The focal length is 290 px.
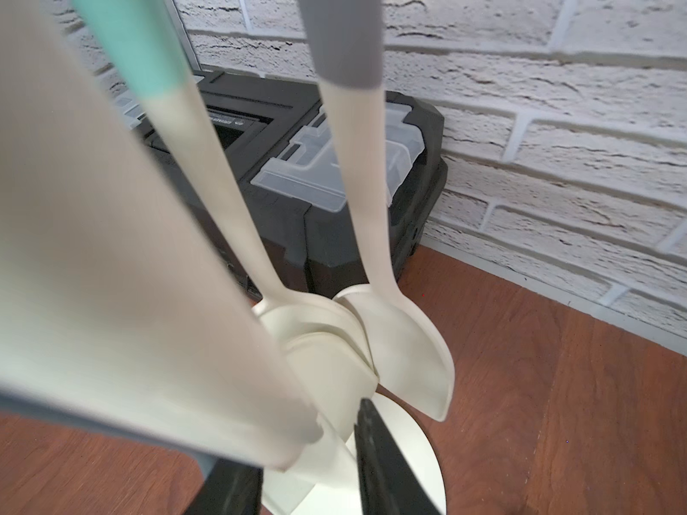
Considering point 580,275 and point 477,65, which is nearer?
point 477,65

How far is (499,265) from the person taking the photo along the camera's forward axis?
39.5cm

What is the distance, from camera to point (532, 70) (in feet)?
0.803

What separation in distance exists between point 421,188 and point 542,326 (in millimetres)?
199

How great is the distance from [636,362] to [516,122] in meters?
0.241

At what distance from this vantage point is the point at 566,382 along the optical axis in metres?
0.300

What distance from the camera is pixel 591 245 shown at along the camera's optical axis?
1.049 ft

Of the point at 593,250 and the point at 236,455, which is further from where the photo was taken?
the point at 593,250

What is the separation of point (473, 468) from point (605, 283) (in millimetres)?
231

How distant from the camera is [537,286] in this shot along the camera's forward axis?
14.48 inches

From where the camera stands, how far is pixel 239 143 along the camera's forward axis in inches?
9.88

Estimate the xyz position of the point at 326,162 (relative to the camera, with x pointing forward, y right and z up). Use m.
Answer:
(0.219, -0.014, 0.068)

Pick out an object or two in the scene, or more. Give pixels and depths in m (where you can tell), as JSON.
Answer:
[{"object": "black toolbox", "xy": [294, 192], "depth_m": 0.205}, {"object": "pole", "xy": [95, 267]}]

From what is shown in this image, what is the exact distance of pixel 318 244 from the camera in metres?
0.190

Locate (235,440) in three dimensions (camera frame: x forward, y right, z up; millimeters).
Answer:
(67, -26, -41)

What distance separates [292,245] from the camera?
0.643 feet

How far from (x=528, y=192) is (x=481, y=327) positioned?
0.140 metres

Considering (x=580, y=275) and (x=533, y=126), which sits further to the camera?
(x=580, y=275)
